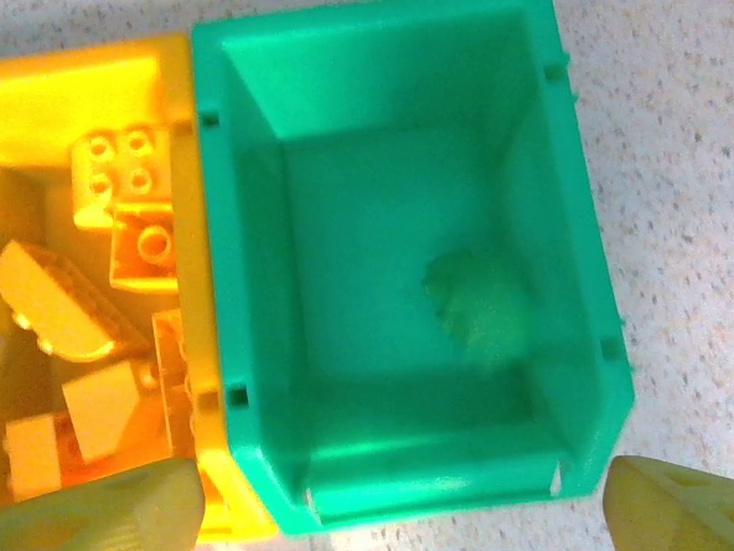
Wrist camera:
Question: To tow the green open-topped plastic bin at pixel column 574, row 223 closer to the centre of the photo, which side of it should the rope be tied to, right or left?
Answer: left

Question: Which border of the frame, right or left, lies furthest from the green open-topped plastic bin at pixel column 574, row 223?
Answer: left

